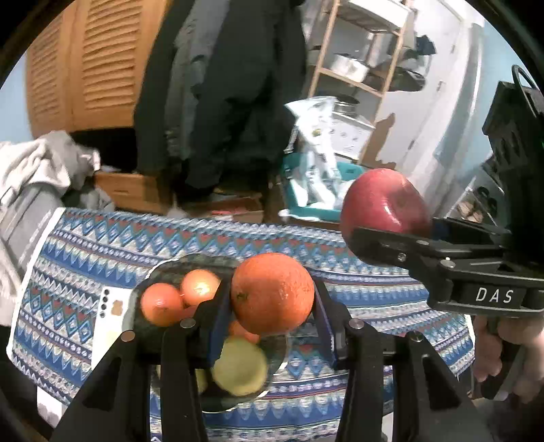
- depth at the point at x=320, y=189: 620 millimetres
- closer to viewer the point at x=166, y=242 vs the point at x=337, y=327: the point at x=337, y=327
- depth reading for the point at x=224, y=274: 327 millimetres
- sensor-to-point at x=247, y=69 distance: 378 millimetres
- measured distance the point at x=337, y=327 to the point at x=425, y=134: 2074 millimetres
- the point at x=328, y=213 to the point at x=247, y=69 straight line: 440 millimetres
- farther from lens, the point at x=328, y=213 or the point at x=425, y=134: the point at x=425, y=134
